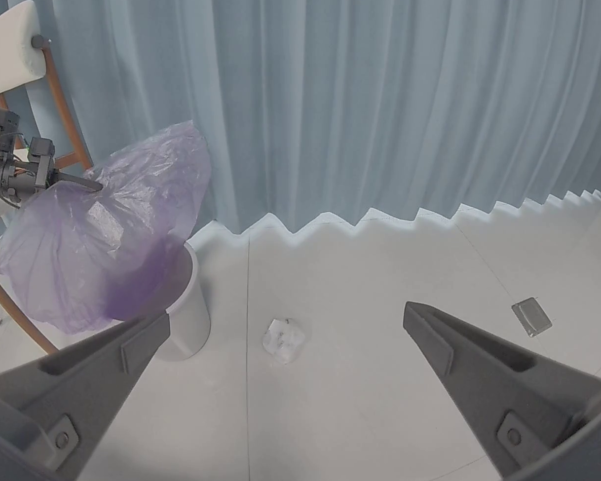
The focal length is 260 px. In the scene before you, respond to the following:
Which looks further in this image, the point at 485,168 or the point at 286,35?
the point at 485,168

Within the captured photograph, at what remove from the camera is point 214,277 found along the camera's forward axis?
729 millimetres

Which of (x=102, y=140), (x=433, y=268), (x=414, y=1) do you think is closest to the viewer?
(x=414, y=1)

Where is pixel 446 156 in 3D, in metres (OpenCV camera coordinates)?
(0.461, -0.244, 0.710)

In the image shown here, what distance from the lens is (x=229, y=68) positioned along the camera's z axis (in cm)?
47.6

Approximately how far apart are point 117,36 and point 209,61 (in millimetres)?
255

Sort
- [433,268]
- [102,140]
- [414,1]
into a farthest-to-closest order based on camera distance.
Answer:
[433,268]
[102,140]
[414,1]

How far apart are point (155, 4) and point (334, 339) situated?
880 millimetres

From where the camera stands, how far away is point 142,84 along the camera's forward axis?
44.5 cm

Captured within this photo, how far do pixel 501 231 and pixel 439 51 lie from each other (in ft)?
2.244

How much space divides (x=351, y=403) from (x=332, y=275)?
341mm

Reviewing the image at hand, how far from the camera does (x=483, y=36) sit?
44.3cm

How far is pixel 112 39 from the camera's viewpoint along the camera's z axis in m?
0.406

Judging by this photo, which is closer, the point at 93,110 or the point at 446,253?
the point at 93,110

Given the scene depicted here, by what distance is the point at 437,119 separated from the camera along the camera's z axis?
614mm

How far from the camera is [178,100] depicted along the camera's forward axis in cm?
53.8

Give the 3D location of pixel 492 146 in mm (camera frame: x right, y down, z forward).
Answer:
(636, -276, 687)

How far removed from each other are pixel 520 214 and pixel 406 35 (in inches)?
34.54

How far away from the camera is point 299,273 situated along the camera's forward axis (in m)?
0.745

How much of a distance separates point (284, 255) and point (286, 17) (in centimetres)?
63.7

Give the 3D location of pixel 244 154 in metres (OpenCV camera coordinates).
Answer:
(-0.153, -0.227, 0.649)

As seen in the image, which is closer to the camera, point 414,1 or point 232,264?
point 414,1

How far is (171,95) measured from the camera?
51.7 cm
